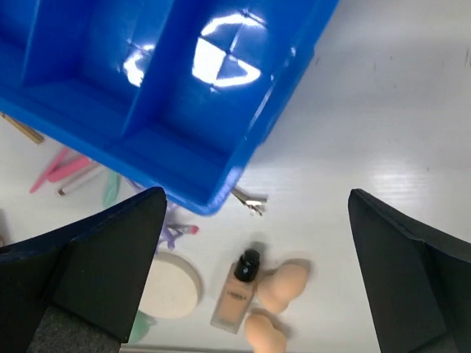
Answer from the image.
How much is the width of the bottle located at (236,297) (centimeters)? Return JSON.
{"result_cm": 3.1}
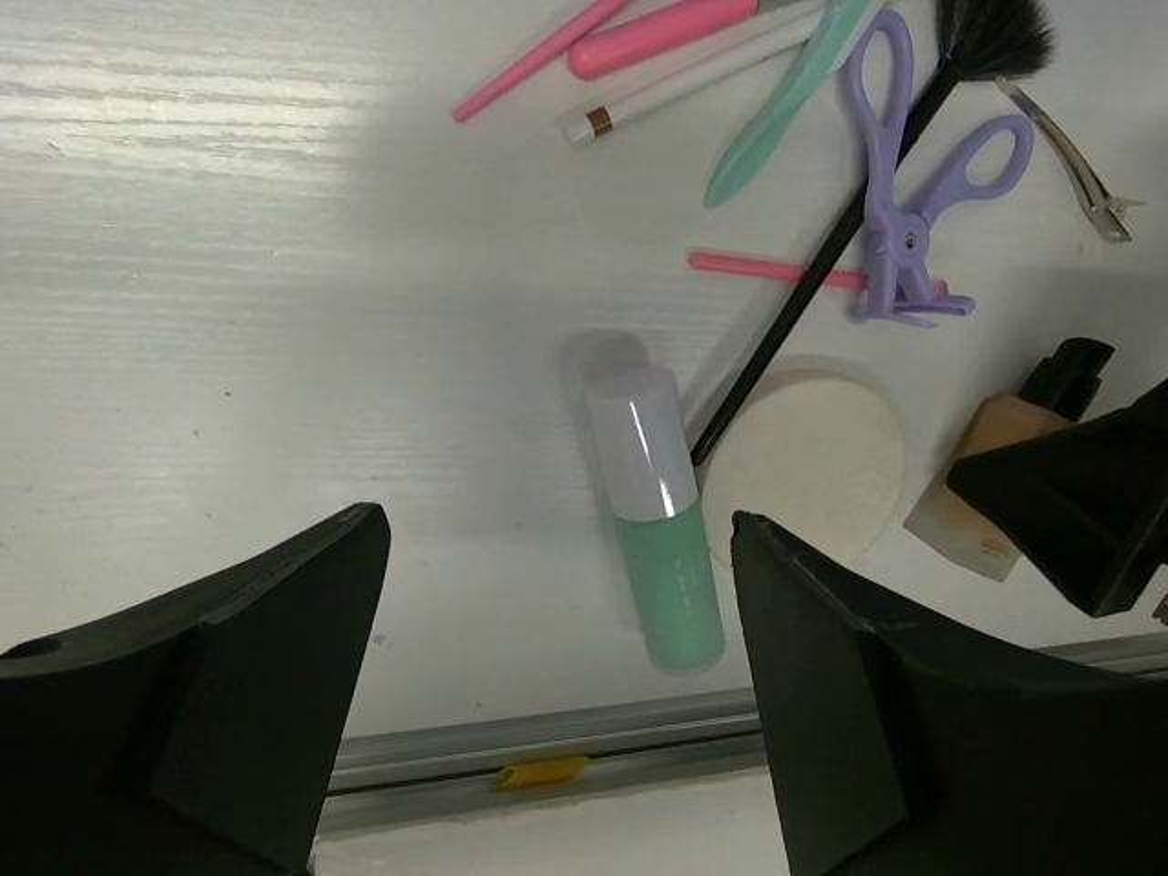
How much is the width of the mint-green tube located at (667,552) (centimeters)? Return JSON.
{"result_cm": 2.9}
